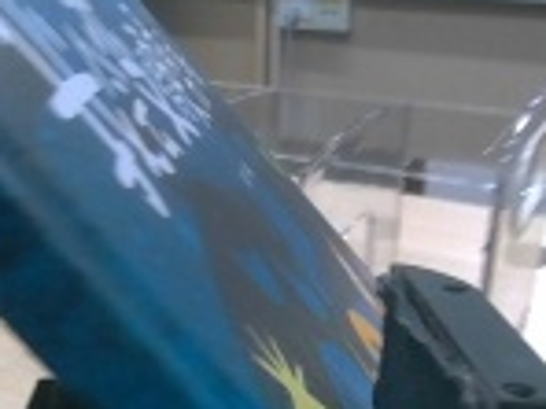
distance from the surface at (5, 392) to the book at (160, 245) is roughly 353 mm
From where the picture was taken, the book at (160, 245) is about 77 mm away.
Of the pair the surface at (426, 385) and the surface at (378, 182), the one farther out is the surface at (378, 182).
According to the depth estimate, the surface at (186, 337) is 67 mm from the camera.
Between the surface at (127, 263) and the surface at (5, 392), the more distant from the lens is the surface at (5, 392).
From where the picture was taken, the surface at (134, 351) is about 64 mm away.
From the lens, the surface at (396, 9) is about 1752 mm away.
